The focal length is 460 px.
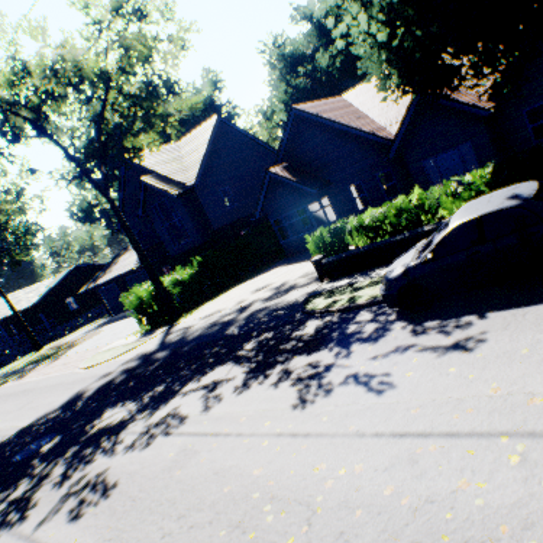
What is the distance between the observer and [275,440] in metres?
7.27

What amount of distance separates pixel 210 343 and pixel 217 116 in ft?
83.0

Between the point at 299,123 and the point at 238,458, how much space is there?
74.2 ft

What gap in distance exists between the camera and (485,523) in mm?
3822

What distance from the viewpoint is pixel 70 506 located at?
8.89 metres

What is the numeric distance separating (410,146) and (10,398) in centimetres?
2387

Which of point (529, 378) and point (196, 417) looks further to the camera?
point (196, 417)

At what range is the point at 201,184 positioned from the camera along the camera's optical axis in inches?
1373

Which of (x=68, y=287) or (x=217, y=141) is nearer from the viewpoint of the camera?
(x=217, y=141)

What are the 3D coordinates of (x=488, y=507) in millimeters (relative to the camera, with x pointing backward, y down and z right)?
(-3959, 2171, 2002)

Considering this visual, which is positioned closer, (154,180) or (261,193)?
(261,193)

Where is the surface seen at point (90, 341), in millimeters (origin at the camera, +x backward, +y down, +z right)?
(-36114, 5091, -12866)

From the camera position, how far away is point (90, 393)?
1769 cm

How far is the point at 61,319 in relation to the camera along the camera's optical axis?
5824 cm

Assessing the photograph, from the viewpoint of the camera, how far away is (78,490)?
941cm

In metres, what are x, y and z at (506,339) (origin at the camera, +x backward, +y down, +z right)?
(-6.65, 1.04, 3.62)

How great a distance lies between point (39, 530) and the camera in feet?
28.0

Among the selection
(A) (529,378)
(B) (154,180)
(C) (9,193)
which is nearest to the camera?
(A) (529,378)

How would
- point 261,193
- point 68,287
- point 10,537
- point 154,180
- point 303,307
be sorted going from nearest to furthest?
point 10,537
point 303,307
point 261,193
point 154,180
point 68,287

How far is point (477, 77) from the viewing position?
13.9 m

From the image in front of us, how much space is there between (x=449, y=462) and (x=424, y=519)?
0.78m

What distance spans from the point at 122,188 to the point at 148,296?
613 inches

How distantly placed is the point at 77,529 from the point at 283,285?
1364 cm
